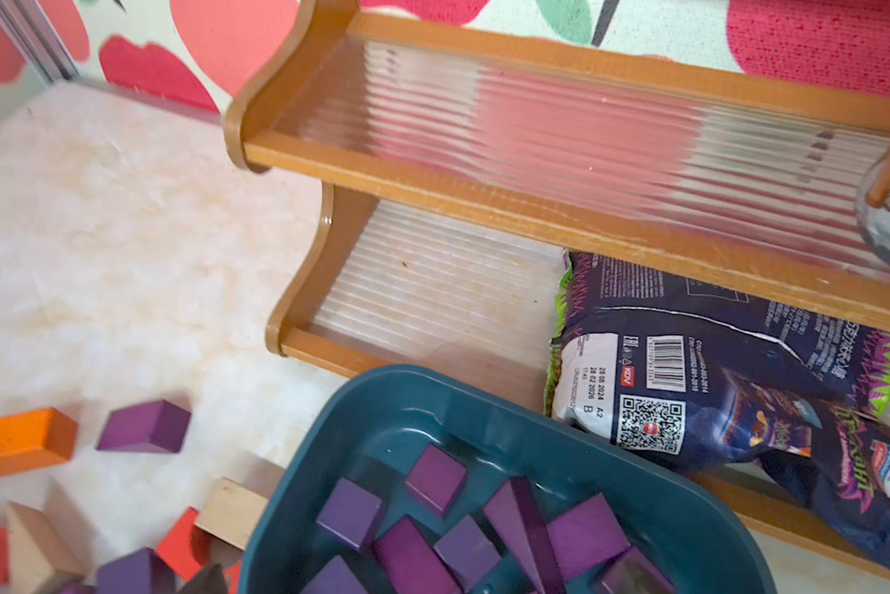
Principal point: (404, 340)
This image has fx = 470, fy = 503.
Where is the bricks located with respect to the camera? Answer as x, y, z in m, with axes x right, y down, z forward. Answer: (0.098, 0.113, 0.267)
